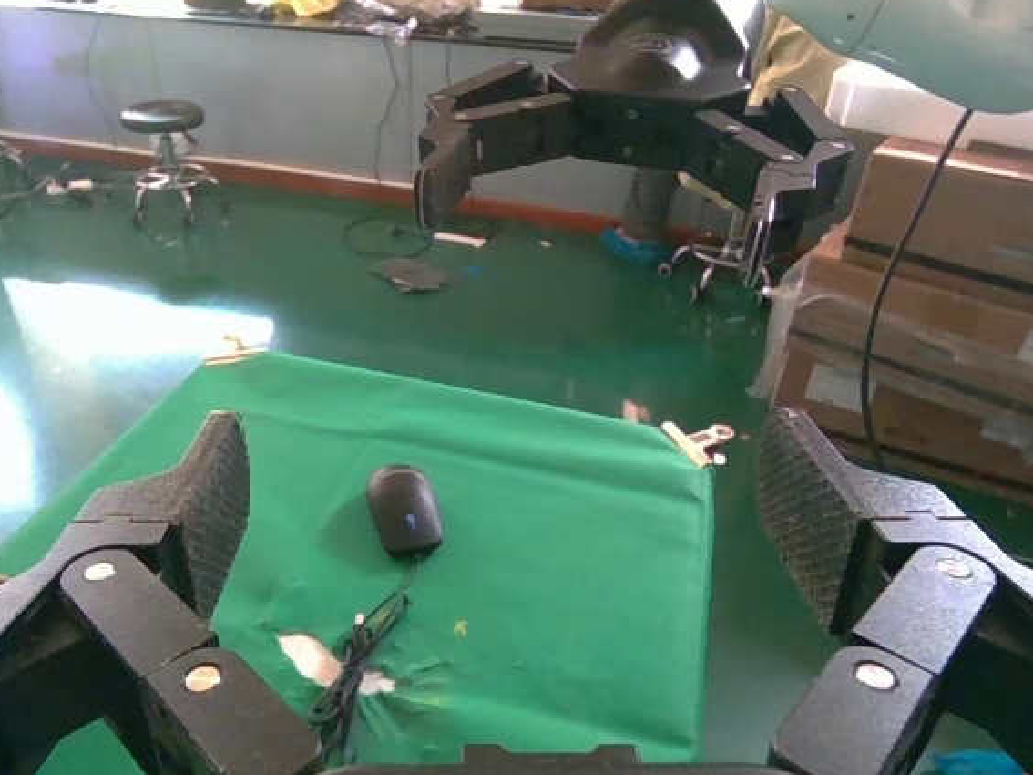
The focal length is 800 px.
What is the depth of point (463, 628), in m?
0.65
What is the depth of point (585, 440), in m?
0.87
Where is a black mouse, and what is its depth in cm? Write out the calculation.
Position in the image: (405, 507)
Edge pixels: (372, 521), (435, 503)
Span in the image = √((435 - 372)² + (521 - 503)²) = 66 px
Physical span ≈ 6.0 cm
Depth = focal length · physical span / span in the image = 800 · 6.0 / 66 = 72.7 cm
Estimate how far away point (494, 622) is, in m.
0.66
